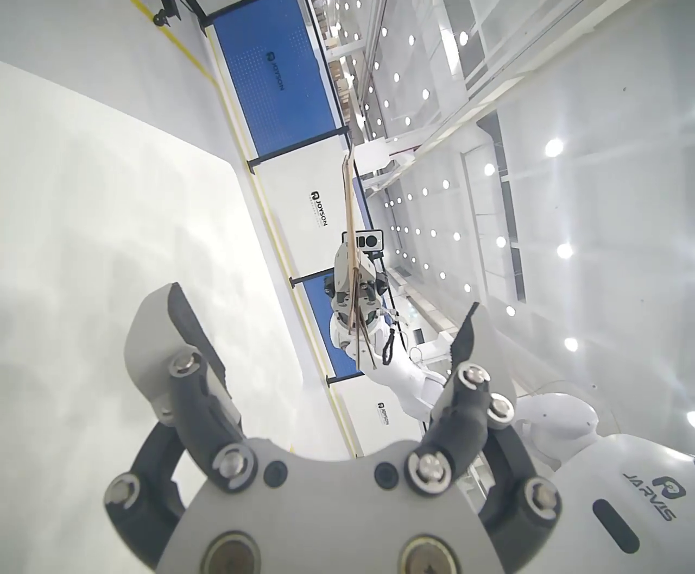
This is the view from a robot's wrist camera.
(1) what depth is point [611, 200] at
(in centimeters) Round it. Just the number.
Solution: 300
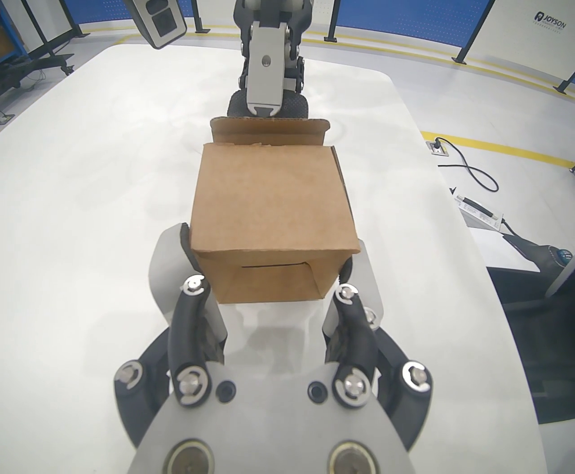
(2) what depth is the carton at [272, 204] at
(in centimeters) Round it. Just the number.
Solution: 11
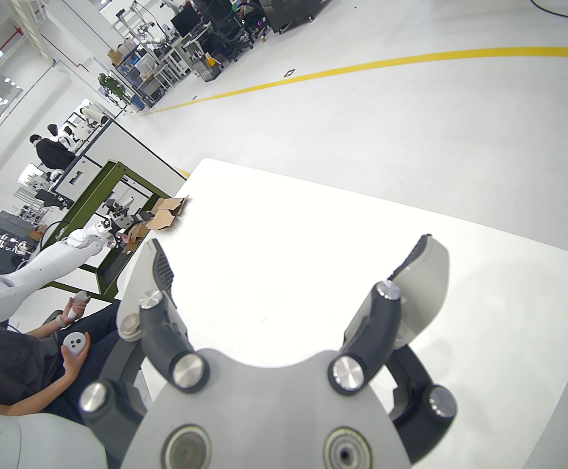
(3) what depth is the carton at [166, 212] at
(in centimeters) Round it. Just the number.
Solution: 74
